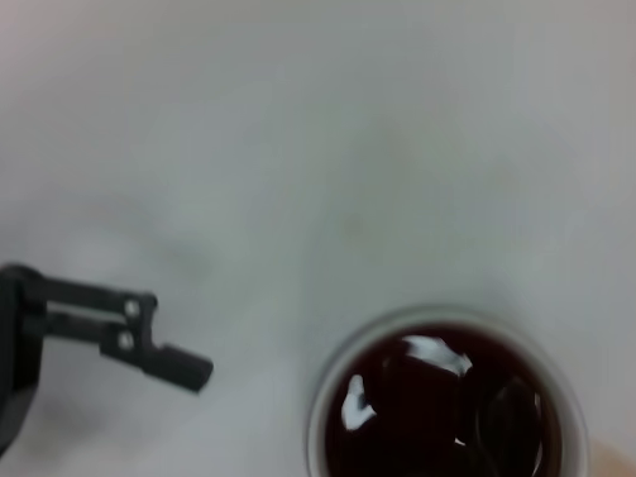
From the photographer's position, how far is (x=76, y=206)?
1.062ft

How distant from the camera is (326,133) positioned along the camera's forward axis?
1.055ft

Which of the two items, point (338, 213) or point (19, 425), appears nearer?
point (19, 425)

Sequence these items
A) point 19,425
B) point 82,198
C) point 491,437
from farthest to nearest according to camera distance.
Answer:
1. point 82,198
2. point 491,437
3. point 19,425

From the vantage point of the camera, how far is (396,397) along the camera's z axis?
11.49 inches

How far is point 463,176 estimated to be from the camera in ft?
1.029

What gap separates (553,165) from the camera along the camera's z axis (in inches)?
12.29

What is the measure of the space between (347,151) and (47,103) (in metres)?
0.129

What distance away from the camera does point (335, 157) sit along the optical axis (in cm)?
31.9

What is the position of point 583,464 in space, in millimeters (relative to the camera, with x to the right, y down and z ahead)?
(99, 85, 284)

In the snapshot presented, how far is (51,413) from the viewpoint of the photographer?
30.8 centimetres

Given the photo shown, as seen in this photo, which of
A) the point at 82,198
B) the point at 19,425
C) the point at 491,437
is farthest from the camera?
the point at 82,198

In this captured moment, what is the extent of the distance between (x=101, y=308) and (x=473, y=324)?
144mm

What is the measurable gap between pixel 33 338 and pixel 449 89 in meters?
0.190

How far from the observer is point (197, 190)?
0.321 metres

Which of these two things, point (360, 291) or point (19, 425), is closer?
point (19, 425)

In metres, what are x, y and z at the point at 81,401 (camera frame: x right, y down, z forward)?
(-0.093, 0.064, 0.308)

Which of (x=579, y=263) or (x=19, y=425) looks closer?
(x=19, y=425)

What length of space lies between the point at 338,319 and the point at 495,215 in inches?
3.01

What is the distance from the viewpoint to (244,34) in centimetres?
33.3

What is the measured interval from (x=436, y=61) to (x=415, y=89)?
15 millimetres

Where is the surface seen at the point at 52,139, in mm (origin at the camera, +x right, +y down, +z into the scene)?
(-112, -41, 330)

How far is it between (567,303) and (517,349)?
3.0cm
